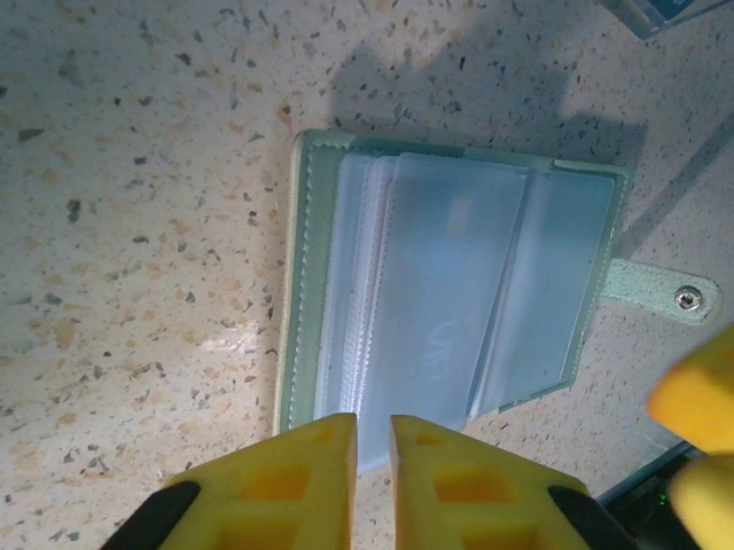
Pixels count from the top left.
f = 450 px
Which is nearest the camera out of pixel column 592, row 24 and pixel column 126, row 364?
Pixel column 126, row 364.
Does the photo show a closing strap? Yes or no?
Yes.
